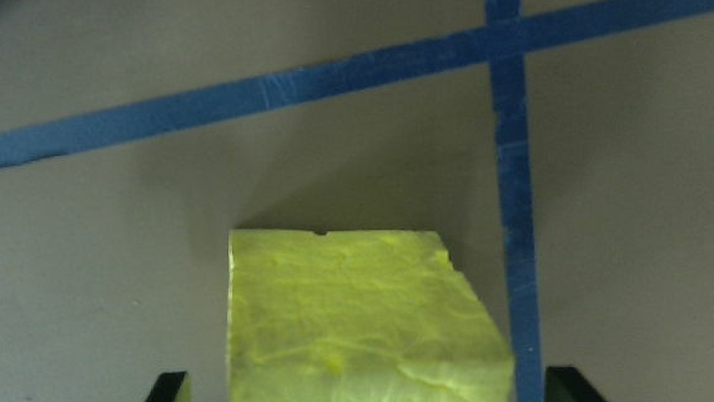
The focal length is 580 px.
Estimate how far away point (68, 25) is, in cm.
14.3
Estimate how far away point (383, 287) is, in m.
0.14
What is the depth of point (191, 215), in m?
0.17
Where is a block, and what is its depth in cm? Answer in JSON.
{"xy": [371, 363], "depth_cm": 11.9}
